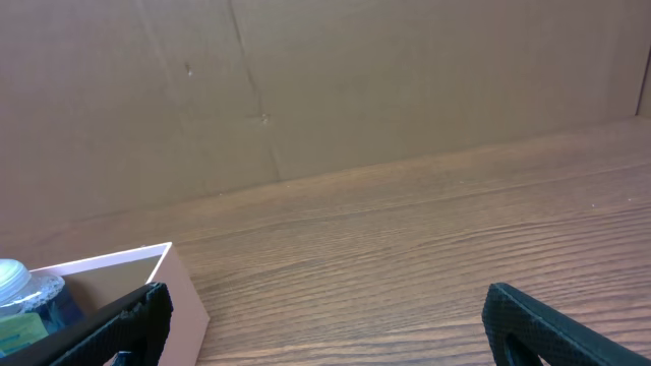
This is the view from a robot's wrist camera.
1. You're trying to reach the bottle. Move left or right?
left
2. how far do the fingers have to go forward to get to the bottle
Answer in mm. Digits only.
135
